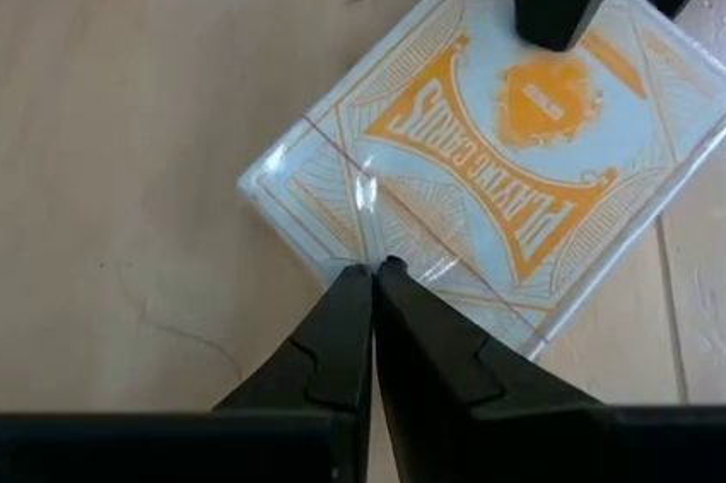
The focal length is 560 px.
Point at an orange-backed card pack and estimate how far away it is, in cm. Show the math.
Location: (491, 156)
Endpoints: (378, 46), (617, 255)
Span in the image = √((617 - 378)² + (255 - 46)²) = 317 px
Physical span ≈ 6.0 cm
Distance from the camera = focal length · physical span / span in the image = 560 · 6.0 / 317 = 10.6 cm
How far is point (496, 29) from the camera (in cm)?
11.1
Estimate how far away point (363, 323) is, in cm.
8.1
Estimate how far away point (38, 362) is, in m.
0.102
